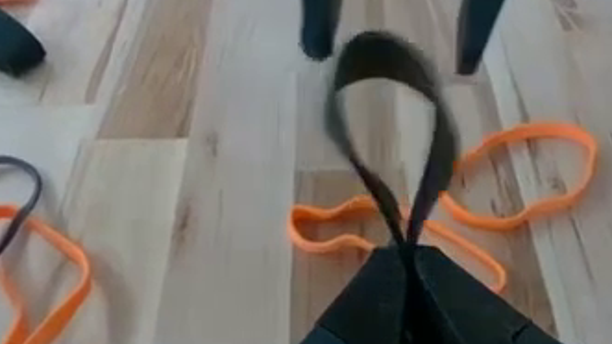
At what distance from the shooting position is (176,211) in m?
0.23

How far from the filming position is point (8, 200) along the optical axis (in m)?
0.24

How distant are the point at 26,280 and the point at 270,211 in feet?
0.28

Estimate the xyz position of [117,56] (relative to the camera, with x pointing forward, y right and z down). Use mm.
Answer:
(288, -88, -54)

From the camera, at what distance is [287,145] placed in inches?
9.77

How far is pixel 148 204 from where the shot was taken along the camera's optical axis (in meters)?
0.23

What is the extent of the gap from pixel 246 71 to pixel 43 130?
0.09m

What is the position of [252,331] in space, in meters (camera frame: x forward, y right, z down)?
(0.197, -0.017, 0.052)

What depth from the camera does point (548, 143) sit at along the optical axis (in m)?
0.24

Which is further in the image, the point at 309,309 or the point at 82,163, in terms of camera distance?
the point at 82,163

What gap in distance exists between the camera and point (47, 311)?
20.5cm

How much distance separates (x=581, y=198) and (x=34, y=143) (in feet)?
0.72

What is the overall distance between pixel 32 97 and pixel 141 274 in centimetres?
11.0

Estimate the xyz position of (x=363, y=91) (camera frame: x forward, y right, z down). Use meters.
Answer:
(0.266, 0.026, -0.036)

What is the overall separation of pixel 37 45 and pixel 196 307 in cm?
15.3

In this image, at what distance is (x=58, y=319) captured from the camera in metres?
0.20

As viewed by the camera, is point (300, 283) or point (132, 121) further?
point (132, 121)

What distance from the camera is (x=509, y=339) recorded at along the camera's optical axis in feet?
0.22

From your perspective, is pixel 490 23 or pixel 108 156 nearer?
pixel 490 23

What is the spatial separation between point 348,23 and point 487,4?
18.7cm

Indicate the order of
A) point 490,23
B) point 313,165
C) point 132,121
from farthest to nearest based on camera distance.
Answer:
1. point 132,121
2. point 313,165
3. point 490,23

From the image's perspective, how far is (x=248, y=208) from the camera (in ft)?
0.75

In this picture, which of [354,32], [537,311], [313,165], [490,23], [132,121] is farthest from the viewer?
[354,32]
